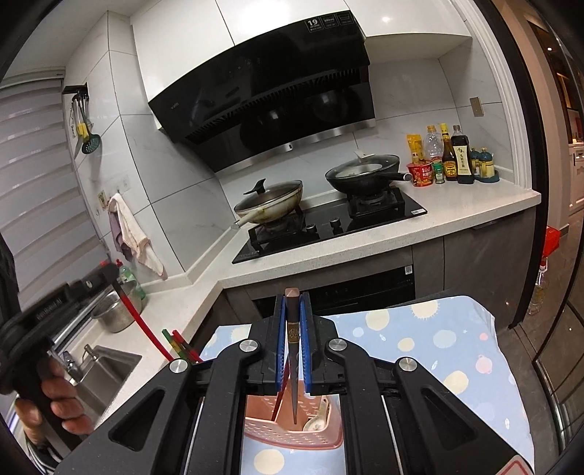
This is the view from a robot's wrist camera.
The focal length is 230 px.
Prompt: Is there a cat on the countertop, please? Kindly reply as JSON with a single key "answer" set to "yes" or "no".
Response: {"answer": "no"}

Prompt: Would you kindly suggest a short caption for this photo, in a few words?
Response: Gripper at work in a kitchen

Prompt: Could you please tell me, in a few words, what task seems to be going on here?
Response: Handling chopsticks at a utensil holder

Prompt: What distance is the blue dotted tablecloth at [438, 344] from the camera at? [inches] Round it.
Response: 13 inches

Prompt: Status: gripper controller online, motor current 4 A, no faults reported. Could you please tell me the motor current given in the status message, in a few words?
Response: 4 A

